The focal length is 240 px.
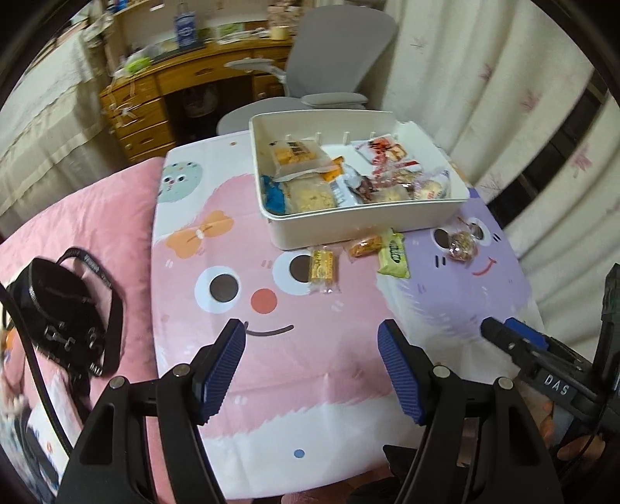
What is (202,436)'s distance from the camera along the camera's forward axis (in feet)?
0.695

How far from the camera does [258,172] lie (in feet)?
0.920

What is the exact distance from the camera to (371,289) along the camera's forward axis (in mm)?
313

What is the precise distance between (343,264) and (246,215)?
0.545ft

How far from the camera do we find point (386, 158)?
385 millimetres

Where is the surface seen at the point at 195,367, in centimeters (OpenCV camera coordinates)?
(-4.4, 4.1, 7.9)

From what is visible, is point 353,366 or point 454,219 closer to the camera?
point 353,366

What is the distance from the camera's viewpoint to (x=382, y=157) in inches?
15.27

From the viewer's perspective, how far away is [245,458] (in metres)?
0.205

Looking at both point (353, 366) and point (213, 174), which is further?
point (213, 174)

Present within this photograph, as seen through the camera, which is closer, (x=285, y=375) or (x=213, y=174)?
(x=285, y=375)

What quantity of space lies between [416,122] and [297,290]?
0.621 metres

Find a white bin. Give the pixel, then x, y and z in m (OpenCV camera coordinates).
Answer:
[348, 223], at (0.050, -0.049, 0.293)

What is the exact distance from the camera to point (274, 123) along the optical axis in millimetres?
375

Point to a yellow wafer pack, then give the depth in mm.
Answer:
[322, 268], 304 mm

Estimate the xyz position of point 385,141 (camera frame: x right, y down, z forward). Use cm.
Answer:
(14.8, -23.4, 40.3)

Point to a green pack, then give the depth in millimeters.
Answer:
(395, 255), 321 millimeters

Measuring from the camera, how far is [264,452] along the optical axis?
8.32 inches

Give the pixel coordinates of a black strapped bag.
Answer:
(62, 315)

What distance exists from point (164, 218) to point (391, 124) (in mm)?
473

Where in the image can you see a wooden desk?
(174, 89)

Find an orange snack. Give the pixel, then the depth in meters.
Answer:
(363, 247), 0.320 meters

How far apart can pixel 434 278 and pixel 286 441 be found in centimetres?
30.2
